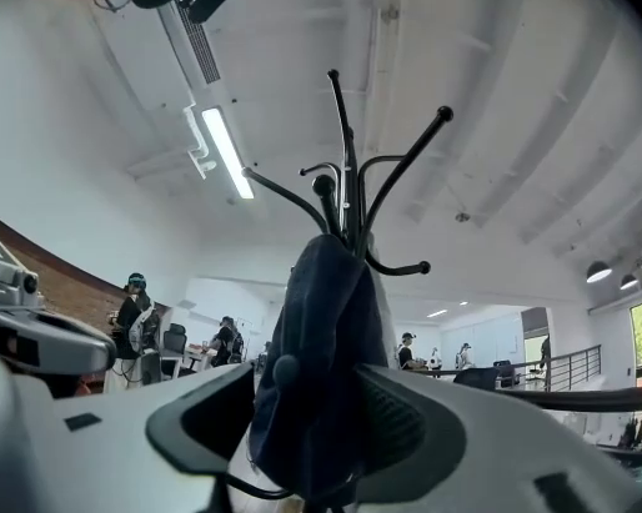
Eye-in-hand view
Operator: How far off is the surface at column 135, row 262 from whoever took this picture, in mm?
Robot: ~1939mm
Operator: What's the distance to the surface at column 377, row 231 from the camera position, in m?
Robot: ~3.690m
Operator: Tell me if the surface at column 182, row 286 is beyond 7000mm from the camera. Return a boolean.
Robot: False
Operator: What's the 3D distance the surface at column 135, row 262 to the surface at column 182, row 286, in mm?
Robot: ~1071mm
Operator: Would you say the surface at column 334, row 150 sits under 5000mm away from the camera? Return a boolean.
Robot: True
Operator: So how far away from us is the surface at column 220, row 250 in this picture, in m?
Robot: ~3.426m
